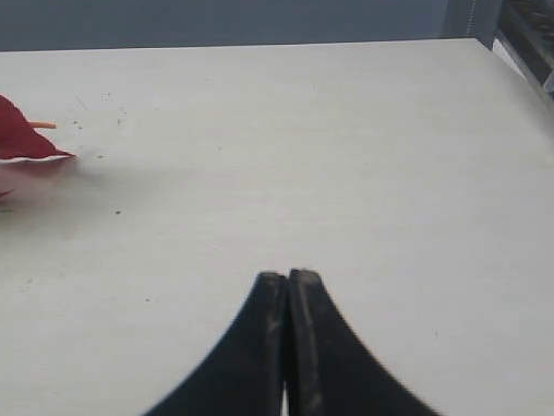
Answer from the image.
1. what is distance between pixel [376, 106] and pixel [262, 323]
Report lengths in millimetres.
I get 493 mm.
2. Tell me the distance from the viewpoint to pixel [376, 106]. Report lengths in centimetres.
That's 55.8 cm.
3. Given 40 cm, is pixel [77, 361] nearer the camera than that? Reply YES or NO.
YES.
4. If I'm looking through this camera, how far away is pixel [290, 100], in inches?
Around 22.0 in.
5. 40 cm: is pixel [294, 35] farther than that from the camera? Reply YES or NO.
YES.
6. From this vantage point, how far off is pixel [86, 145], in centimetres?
Approximately 47.9 cm.
